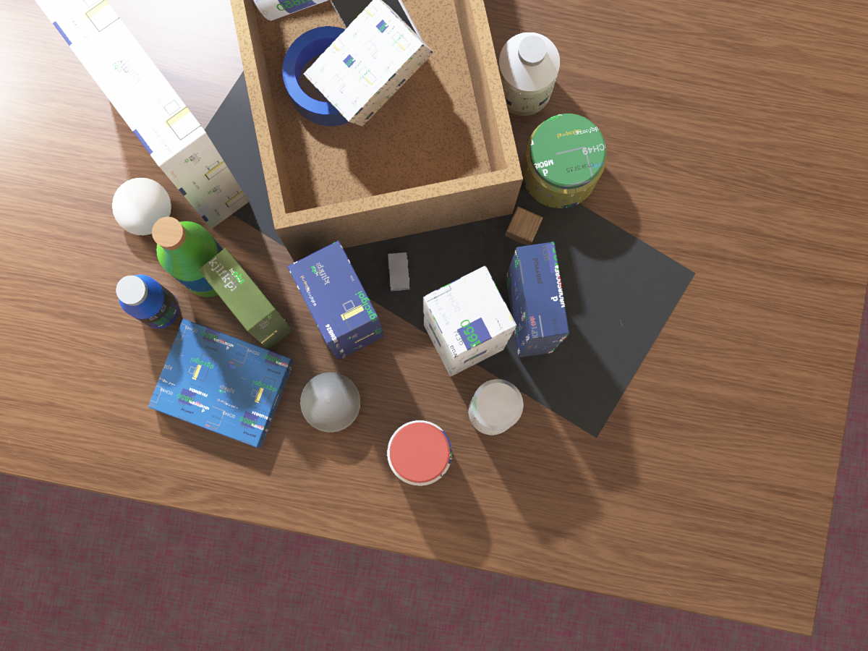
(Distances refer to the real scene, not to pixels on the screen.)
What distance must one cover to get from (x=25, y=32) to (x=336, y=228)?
473mm

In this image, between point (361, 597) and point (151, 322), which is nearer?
point (151, 322)

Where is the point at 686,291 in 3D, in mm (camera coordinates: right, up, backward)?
(291, 40, -1473)

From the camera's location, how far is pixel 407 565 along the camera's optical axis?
228.3cm

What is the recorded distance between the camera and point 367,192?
58.36 inches

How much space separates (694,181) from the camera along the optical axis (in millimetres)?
1490

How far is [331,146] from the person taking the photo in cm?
148.9

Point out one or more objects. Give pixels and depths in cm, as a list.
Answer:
- box [537, 299]: 128.2 cm

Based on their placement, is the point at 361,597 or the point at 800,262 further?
the point at 361,597

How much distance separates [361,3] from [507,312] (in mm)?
412

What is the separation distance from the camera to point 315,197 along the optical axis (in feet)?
4.860

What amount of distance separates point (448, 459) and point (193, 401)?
0.979 feet

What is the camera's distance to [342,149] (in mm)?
1489

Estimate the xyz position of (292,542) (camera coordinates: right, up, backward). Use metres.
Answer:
(-0.253, -0.388, -2.288)

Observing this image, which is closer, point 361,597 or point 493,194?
point 493,194

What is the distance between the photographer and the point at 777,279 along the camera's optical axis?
147.5cm

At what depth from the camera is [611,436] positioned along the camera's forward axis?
145.2 centimetres

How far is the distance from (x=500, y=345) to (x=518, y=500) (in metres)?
0.190
